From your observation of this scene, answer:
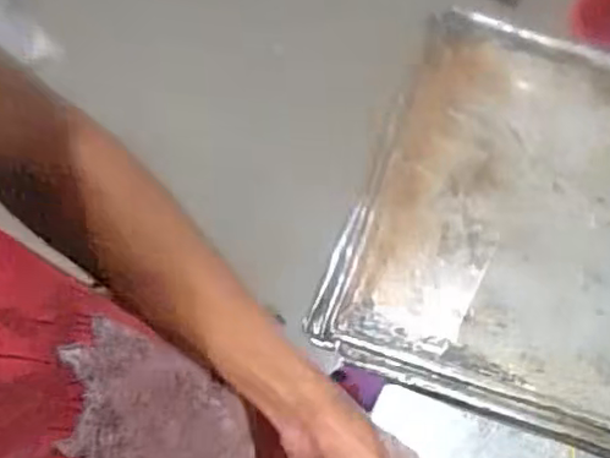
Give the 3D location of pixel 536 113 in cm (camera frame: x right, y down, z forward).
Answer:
(21.1, -10.6, 64.5)

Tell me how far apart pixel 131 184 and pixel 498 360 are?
1.044 feet

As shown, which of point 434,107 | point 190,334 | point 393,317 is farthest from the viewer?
point 434,107

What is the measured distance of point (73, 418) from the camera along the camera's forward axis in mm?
312

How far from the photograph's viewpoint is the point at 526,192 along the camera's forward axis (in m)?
0.623

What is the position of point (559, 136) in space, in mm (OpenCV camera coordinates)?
(230, -84, 633)

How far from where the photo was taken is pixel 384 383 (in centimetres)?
59.6

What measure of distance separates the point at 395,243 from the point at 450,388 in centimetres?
13.6

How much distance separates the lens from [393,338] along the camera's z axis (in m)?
0.594

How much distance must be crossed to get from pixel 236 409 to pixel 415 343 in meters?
0.171

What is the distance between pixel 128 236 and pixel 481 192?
12.54 inches

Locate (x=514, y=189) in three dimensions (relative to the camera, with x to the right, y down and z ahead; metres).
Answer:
(0.187, -0.036, 0.628)

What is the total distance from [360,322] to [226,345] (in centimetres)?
16.3

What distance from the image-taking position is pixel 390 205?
0.641m

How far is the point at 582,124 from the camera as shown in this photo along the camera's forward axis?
0.634 meters

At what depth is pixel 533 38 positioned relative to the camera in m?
0.663

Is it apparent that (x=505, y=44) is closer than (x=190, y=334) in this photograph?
No

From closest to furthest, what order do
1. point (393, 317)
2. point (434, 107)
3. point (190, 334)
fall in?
point (190, 334) < point (393, 317) < point (434, 107)

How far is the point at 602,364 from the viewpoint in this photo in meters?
0.563

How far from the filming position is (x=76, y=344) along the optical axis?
321 mm

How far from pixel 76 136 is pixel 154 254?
76 millimetres

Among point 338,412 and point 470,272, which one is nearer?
point 338,412
